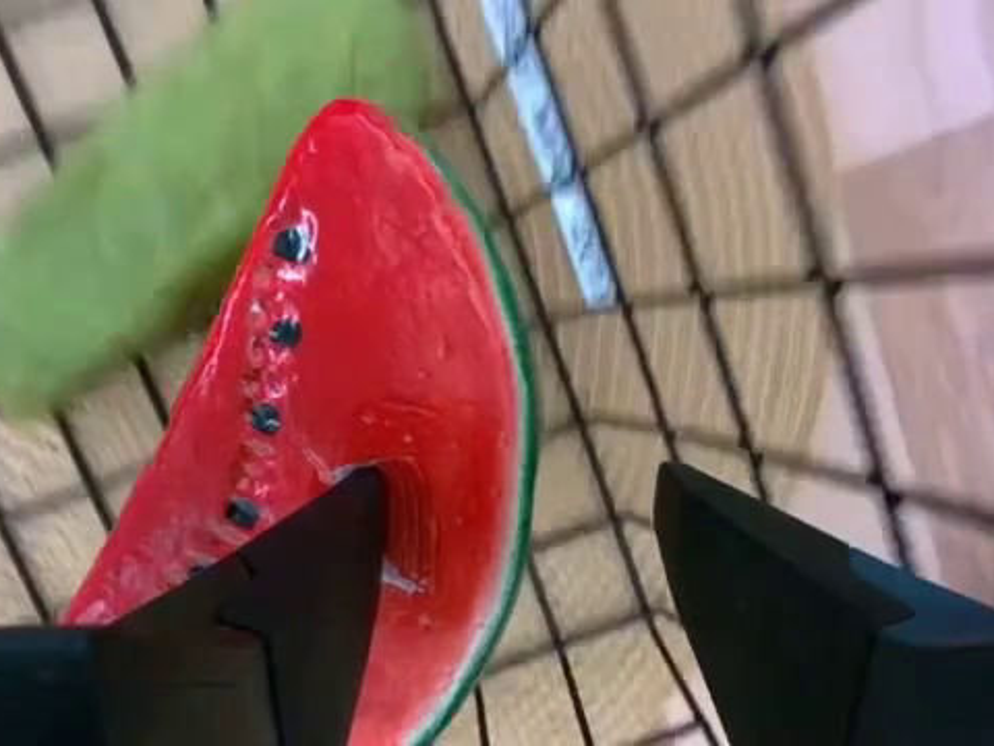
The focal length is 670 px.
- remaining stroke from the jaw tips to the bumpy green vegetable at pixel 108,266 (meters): 0.037
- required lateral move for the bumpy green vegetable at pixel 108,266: left
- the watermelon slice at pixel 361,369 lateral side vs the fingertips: left
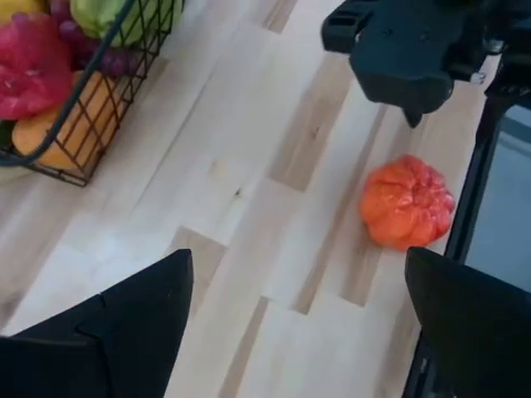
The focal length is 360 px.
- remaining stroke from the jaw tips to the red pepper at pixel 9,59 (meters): 0.153
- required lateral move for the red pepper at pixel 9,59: left
